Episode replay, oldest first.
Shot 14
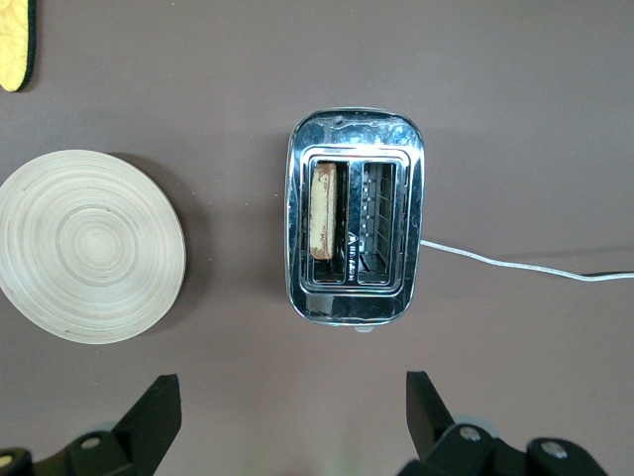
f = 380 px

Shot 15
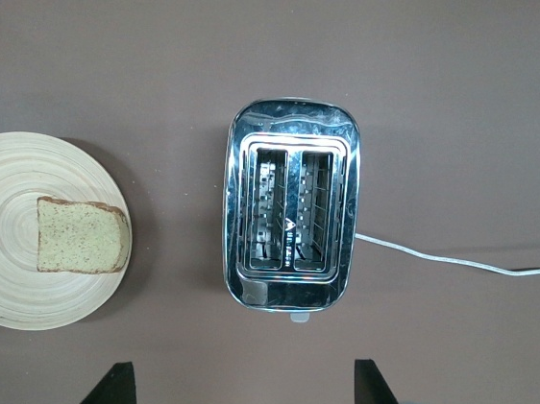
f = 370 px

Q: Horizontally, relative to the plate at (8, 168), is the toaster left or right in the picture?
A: right
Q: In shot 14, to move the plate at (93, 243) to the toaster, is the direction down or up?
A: up
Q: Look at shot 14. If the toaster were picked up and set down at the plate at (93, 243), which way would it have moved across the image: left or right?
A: left
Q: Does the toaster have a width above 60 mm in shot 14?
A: yes
